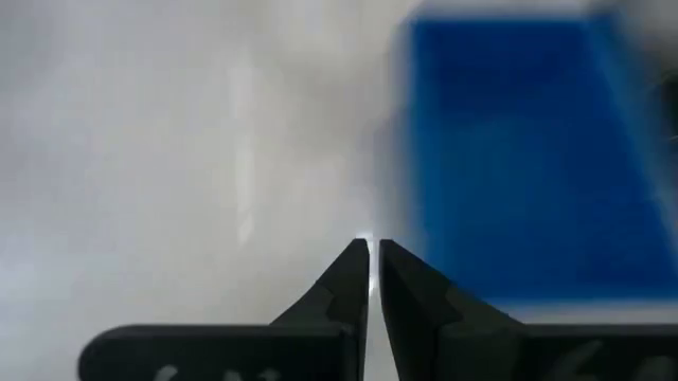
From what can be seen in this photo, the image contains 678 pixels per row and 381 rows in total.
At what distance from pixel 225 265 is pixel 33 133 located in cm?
18.6

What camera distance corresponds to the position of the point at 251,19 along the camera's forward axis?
0.320 m

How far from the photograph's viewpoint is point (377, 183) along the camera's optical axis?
10.52 inches

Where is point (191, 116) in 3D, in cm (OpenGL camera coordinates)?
(-12.2, 6.2, -27.8)

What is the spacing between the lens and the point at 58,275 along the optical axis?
227 mm

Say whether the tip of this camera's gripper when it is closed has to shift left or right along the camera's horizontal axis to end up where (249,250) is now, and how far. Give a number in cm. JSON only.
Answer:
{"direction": "left", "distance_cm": 7.5}

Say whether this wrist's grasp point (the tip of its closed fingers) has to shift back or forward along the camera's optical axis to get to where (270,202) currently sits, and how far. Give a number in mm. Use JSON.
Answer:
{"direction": "forward", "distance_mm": 146}

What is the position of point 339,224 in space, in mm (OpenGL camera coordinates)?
(-2, -23, -253)

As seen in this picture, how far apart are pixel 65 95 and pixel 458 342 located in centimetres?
34.6

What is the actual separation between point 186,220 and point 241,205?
0.128 ft

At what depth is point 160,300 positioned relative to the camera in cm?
22.4

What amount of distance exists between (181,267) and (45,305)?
0.087 metres

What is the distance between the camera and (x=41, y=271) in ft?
0.746

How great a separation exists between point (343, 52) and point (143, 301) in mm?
257

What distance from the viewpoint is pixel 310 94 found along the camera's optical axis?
0.967ft

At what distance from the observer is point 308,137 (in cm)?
27.9

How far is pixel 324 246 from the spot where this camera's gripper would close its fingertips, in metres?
0.139

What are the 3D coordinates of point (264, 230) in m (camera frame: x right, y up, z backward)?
(-0.056, -0.026, -0.247)

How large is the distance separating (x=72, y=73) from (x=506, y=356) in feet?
1.200

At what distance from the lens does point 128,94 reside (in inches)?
11.05

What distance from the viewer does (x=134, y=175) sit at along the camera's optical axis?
0.838 feet

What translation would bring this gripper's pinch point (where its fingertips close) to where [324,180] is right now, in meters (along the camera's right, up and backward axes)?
(-0.023, 0.029, -0.156)
